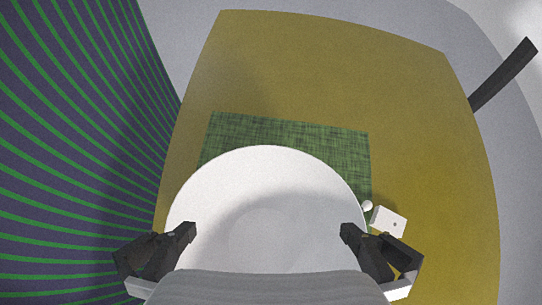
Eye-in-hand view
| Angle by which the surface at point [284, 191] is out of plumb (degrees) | 36 |
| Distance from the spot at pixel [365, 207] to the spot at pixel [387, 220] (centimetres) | 5.0 |
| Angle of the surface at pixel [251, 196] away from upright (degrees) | 38 |
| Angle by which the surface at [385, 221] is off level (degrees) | 0 |
